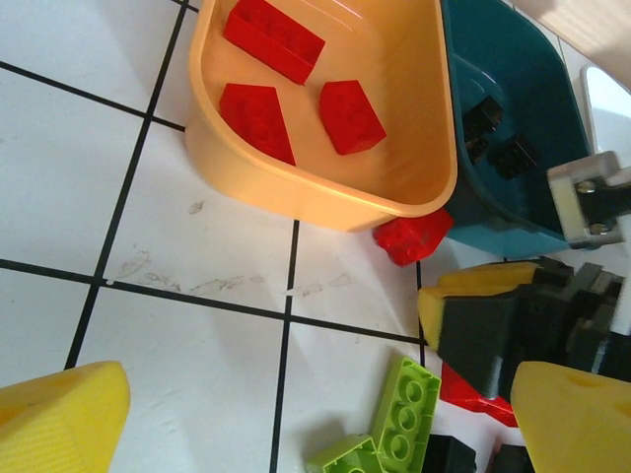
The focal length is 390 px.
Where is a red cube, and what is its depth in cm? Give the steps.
Position in the image: (349, 118)
Edge pixels: (324, 127), (369, 105)
Size in the image = sqrt((369 - 324)^2 + (127 - 105)^2) = 50 px
True size: about 3.7 cm
Distance = focal length * true size / size in the image = 390 * 3.7 / 50 = 28.9 cm
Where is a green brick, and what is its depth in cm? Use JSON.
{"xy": [401, 426], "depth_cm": 22.0}
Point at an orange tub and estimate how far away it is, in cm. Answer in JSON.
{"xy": [386, 44], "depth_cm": 33.8}
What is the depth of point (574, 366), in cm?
16.1
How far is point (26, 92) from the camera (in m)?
0.197
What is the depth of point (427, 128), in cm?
26.4
